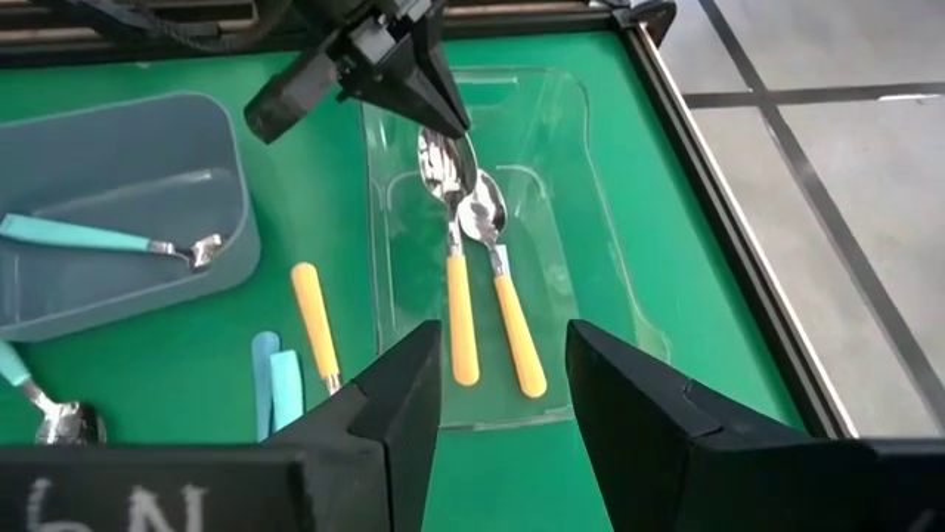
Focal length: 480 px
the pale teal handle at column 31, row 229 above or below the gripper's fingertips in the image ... Above
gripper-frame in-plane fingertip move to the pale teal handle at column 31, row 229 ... Left by 13.6 inches, down by 1.9 inches
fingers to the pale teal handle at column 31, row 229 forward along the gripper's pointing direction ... 10.0 inches
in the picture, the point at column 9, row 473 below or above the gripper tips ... Below
